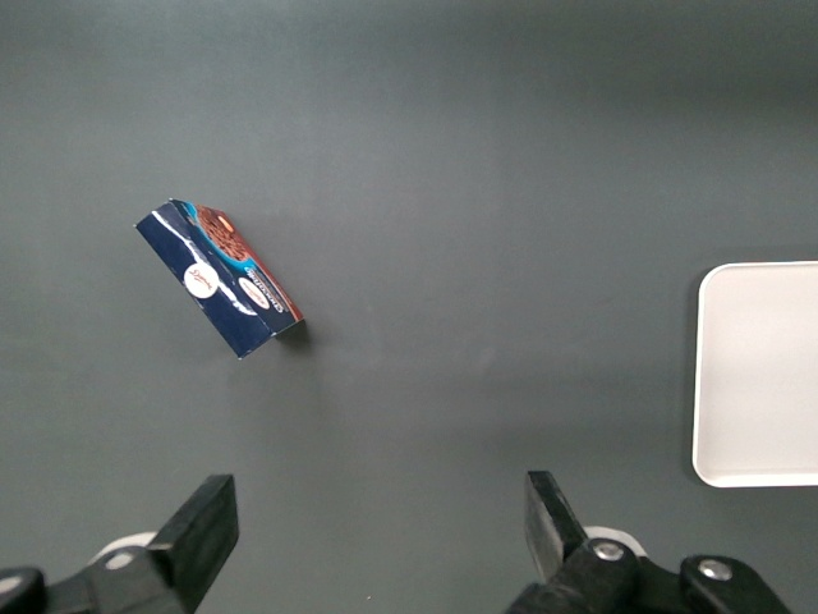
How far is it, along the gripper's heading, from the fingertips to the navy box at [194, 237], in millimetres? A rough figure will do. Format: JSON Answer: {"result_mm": 299}
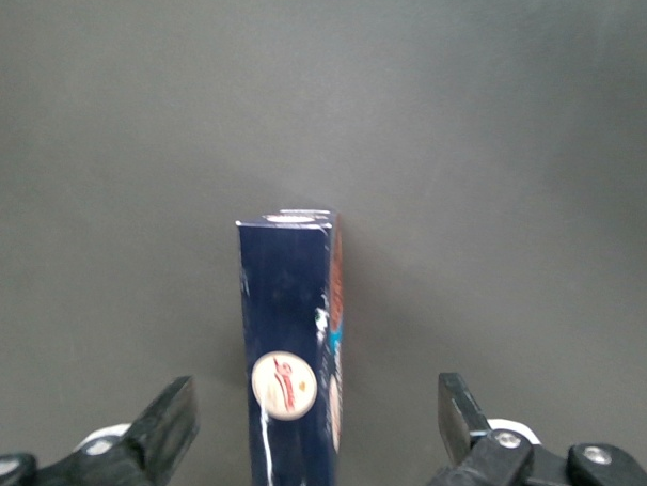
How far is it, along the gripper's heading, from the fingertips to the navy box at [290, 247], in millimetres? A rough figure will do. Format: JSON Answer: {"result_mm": 41}
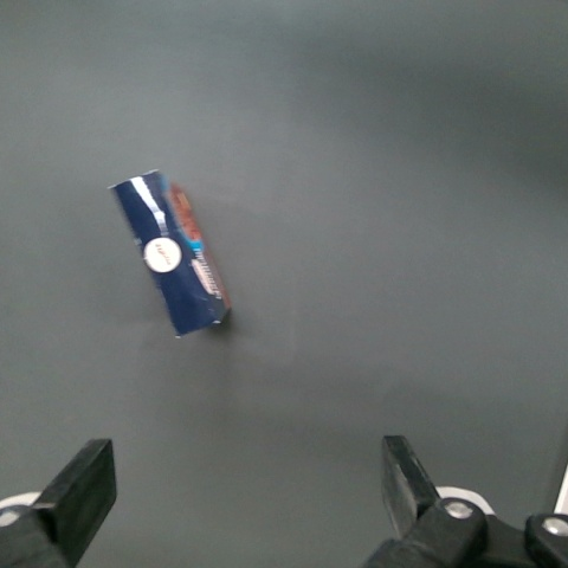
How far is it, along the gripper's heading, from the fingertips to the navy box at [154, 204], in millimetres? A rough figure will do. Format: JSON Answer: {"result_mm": 281}
